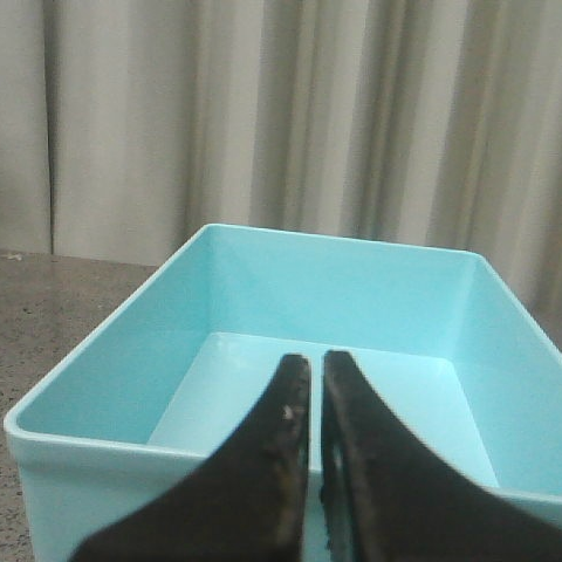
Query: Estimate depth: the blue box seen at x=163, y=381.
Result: about 39.0 cm
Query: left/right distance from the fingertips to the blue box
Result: 9.9 cm left
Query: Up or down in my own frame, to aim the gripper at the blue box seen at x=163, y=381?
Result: down
